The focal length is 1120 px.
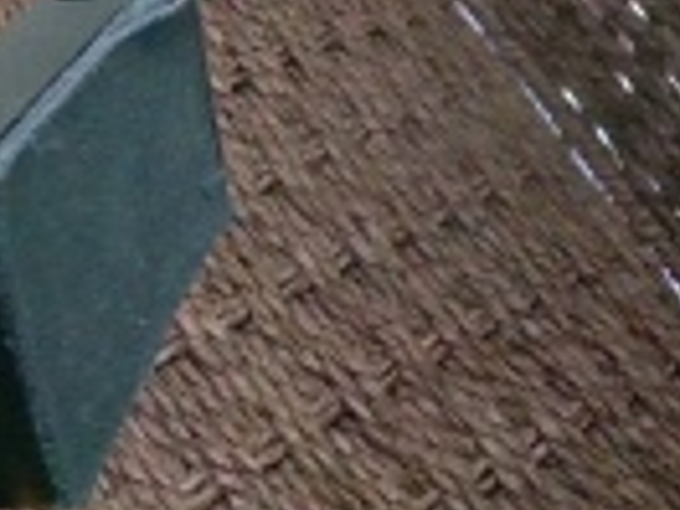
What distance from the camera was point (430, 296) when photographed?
0.232 metres

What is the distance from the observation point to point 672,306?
0.228m

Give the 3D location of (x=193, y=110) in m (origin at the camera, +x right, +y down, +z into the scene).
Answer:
(-0.013, -0.013, 0.105)

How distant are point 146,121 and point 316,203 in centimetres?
14.5

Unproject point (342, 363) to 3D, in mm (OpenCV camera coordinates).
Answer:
(1, 21, 226)

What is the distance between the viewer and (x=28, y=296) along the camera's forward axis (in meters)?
0.081

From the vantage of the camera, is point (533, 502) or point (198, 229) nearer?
point (198, 229)

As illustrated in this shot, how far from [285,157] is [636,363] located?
0.283 ft

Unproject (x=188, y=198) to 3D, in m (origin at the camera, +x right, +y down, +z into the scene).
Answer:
(-0.013, -0.005, 0.106)

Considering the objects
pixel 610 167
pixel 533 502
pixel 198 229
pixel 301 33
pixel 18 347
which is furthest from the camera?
pixel 301 33

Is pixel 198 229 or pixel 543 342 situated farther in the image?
pixel 543 342

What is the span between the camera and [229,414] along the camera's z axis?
223 mm

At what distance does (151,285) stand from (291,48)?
0.167 meters

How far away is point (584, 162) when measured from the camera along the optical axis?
0.242m

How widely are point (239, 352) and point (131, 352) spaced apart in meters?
0.132

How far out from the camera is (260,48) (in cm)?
25.9

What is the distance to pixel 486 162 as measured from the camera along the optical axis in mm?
245

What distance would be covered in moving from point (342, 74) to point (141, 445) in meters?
0.090

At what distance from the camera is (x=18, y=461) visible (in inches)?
3.34

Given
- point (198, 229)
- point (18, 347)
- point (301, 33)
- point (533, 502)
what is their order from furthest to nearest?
point (301, 33)
point (533, 502)
point (198, 229)
point (18, 347)

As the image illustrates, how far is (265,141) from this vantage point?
0.249 metres

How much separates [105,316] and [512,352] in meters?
0.145

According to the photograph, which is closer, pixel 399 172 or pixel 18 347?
pixel 18 347
